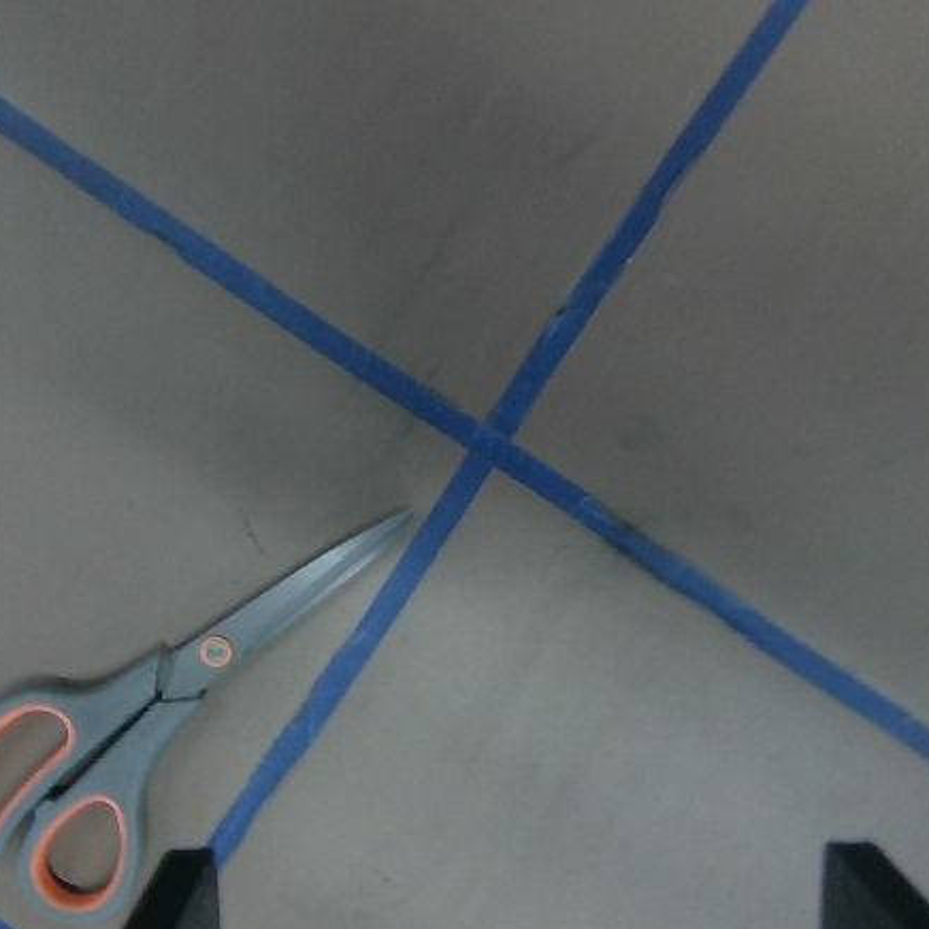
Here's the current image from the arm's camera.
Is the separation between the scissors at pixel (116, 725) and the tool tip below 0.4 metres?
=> Yes.
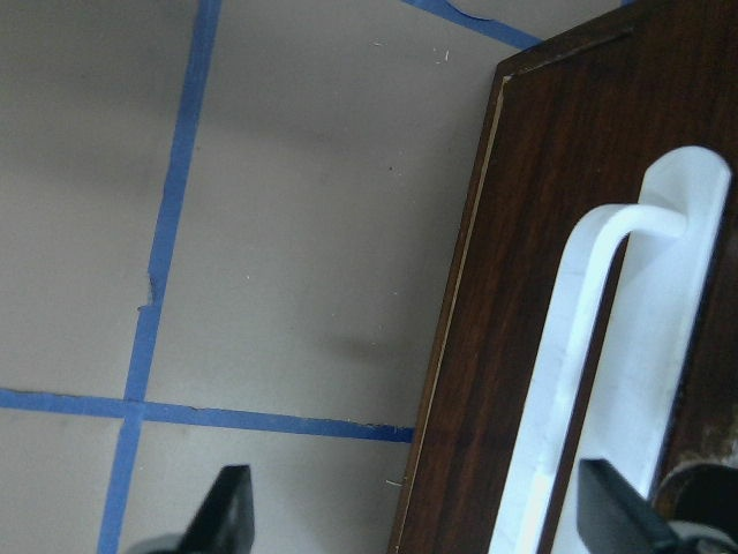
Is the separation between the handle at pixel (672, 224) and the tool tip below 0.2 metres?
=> Yes.
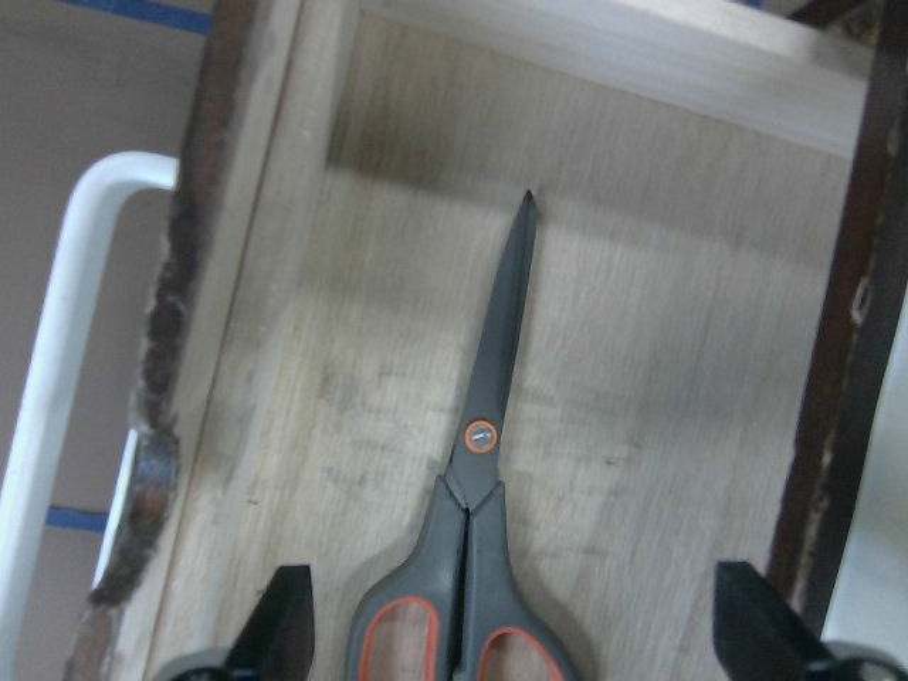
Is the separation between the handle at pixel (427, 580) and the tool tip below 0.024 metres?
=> No.
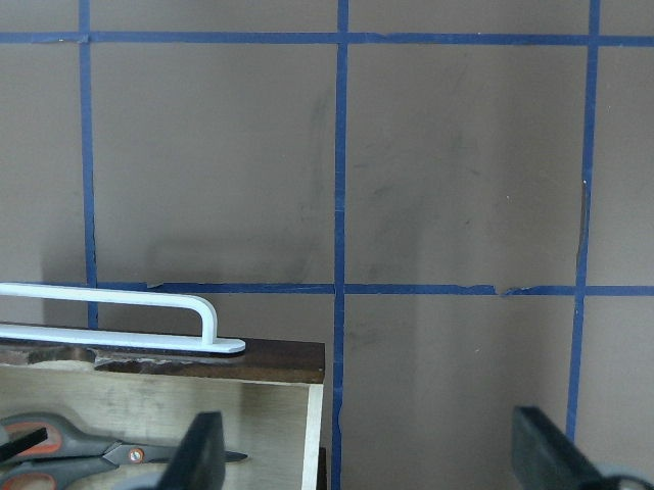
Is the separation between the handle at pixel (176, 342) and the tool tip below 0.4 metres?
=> Yes.
